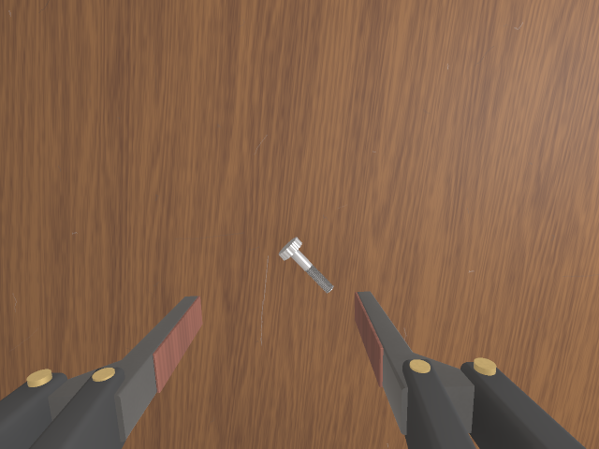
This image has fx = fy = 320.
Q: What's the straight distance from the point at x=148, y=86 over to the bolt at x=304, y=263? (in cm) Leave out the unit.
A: 12.9
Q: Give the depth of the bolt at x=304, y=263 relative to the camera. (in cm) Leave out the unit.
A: 18.2
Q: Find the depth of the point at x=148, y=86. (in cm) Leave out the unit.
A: 17.6
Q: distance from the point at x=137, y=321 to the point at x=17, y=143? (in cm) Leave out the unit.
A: 11.9
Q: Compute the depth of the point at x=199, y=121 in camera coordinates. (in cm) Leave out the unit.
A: 17.9
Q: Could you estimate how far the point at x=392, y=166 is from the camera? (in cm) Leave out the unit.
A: 18.6
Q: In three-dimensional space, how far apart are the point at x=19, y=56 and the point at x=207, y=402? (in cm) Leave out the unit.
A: 22.3
